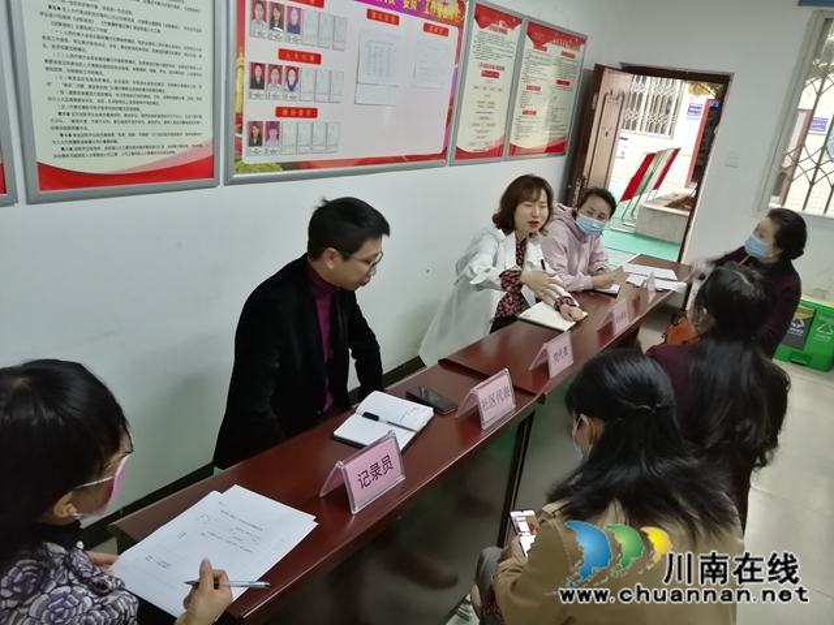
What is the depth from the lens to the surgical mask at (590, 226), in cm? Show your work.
Opposite edges: (575, 221), (603, 230)
Actual size across the view ≈ 15.4 cm
Size in the image = √((603 - 575)² + (230 - 221)²) = 29 px
Focal length ≈ 650 px
Distance from the camera = focal length · actual size / size in the image = 650 · 15.4 / 29 = 345.2 cm
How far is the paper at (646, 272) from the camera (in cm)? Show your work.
Opposite edges: (622, 267), (676, 276)
Actual size across the view ≈ 33.4 cm
Size in the image = √((676 - 622)² + (276 - 267)²) = 55 px
Distance from the camera = focal length · actual size / size in the image = 650 · 33.4 / 55 = 394.7 cm
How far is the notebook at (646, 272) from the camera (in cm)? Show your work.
Opposite edges: (622, 267), (676, 276)
Actual size across the view ≈ 33.4 cm
Size in the image = √((676 - 622)² + (276 - 267)²) = 55 px
Distance from the camera = focal length · actual size / size in the image = 650 · 33.4 / 55 = 394.7 cm
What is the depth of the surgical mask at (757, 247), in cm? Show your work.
Opposite edges: (746, 239), (770, 255)
Actual size across the view ≈ 14.0 cm
Size in the image = √((770 - 746)² + (255 - 239)²) = 29 px
Distance from the camera = focal length · actual size / size in the image = 650 · 14.0 / 29 = 313.8 cm
